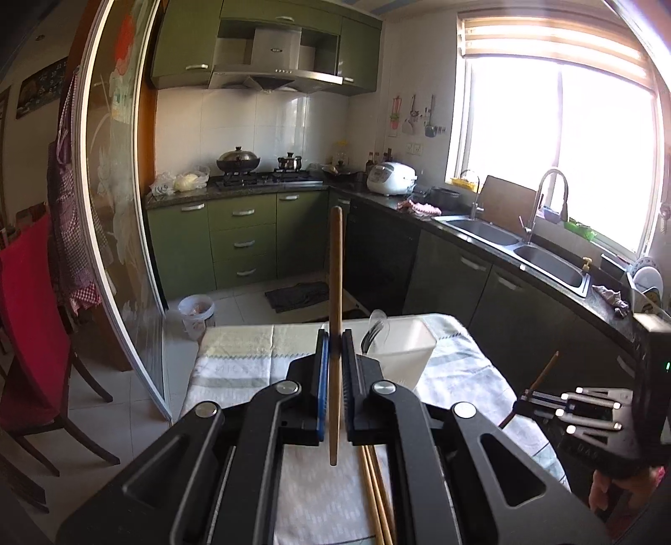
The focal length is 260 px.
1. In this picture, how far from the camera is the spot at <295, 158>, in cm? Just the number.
184.2
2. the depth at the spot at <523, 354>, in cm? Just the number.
77.3
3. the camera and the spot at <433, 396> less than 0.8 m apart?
yes
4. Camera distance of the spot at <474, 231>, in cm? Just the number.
123.7
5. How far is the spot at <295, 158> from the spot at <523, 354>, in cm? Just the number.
191.9
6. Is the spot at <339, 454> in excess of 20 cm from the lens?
yes
